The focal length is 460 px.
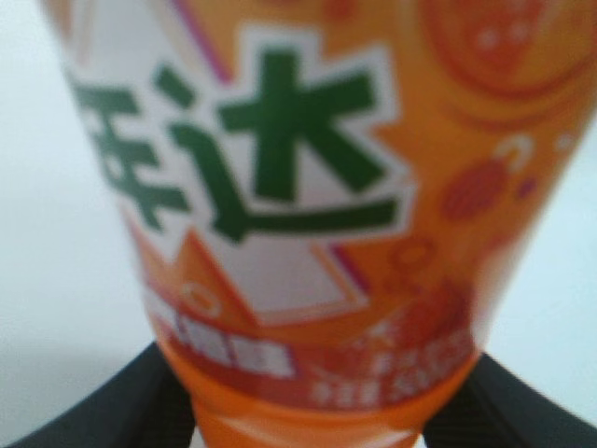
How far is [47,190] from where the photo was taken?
24.0cm

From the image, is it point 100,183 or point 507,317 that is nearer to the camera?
point 507,317

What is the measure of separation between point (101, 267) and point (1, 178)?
9.1 cm

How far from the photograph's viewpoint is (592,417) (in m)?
0.16

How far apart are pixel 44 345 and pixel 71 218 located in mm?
70

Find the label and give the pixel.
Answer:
(308, 187)

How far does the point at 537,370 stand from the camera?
17.5cm

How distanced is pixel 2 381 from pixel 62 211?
89 millimetres

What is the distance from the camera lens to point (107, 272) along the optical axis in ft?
0.67

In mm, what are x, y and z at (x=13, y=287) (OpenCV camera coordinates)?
(-120, 33, 194)

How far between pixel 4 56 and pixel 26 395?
0.921 feet

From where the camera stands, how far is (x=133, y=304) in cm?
19.1

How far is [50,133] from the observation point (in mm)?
276

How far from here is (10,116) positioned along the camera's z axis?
0.944 ft

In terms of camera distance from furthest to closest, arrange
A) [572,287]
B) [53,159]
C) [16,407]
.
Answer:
1. [53,159]
2. [572,287]
3. [16,407]

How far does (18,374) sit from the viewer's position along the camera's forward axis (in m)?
0.17

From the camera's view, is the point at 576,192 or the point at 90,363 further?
the point at 576,192

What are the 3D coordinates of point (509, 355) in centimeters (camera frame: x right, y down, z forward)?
(8.2, 5.7, 17.9)
